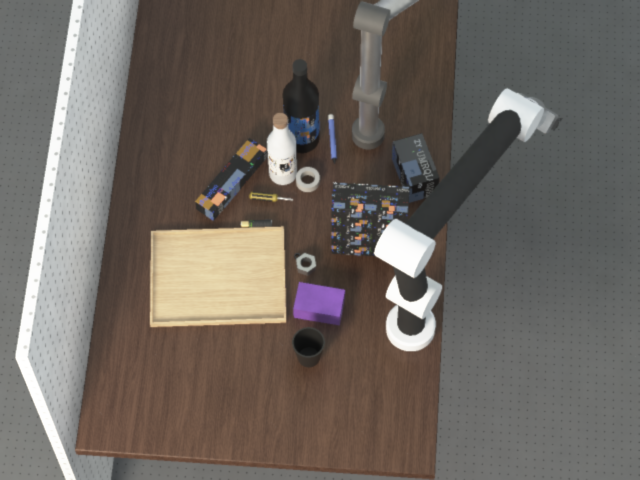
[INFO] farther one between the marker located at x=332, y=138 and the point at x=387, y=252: The marker located at x=332, y=138.
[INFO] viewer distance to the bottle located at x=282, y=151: 377 cm.
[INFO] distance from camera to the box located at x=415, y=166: 383 cm.
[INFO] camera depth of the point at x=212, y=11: 410 cm.
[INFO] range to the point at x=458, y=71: 477 cm.
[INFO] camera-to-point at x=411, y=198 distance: 386 cm.
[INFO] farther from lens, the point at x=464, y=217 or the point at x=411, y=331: The point at x=464, y=217.
